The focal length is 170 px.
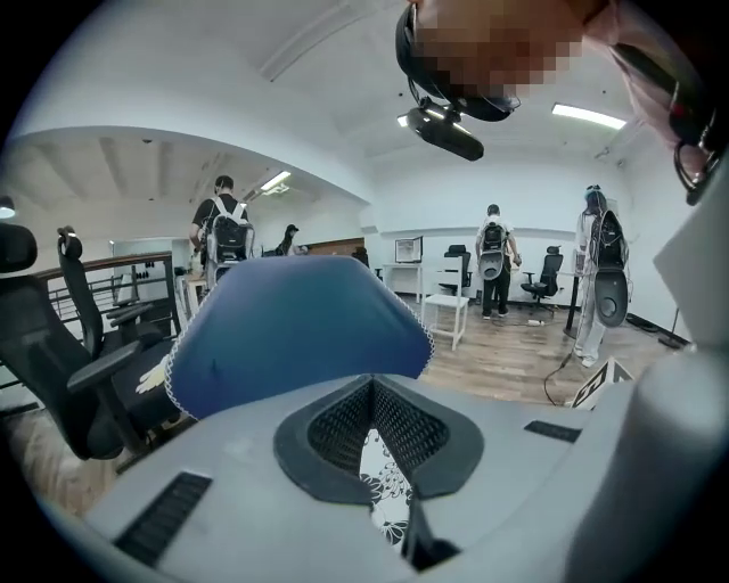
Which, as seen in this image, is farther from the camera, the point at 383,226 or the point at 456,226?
the point at 383,226

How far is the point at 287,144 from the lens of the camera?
5.320ft

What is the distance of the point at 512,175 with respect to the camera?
7.156 feet

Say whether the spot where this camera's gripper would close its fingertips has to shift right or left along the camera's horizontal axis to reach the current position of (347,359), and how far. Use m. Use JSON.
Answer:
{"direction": "left", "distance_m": 0.044}

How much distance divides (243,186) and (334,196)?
8.643 feet

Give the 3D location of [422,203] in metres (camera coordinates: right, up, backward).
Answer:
(1.070, 1.755, -3.126)

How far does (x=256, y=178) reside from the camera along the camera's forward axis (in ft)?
11.449

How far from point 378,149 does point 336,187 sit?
1.390 meters

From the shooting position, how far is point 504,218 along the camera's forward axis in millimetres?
2469

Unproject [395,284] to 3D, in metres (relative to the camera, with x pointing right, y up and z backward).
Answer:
(0.632, 0.160, -3.900)

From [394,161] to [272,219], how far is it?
455.3cm

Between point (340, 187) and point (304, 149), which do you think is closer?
point (304, 149)

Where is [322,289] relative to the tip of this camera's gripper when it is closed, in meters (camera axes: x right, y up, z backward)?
(-0.089, 0.056, -0.191)

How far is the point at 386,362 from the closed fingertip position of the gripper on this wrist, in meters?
0.224

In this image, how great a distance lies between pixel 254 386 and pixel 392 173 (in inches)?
160.71

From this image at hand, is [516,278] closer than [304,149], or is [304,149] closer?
[304,149]

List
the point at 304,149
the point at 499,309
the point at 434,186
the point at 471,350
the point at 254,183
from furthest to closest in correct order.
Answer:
the point at 254,183 > the point at 434,186 > the point at 499,309 > the point at 304,149 > the point at 471,350

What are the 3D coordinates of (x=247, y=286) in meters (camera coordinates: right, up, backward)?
(-0.202, 0.008, -0.254)

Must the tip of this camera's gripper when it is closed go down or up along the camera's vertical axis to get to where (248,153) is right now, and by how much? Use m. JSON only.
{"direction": "up", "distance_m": 1.540}

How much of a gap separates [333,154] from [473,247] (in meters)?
2.964

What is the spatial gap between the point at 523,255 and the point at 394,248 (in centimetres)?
257.7

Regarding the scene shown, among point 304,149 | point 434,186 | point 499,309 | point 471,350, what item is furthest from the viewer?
point 434,186

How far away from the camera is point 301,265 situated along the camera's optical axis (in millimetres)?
300

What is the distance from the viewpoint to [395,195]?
10.935 feet

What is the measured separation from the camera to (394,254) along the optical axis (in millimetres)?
3745

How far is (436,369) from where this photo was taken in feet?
3.911

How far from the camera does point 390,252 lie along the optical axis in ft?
12.394
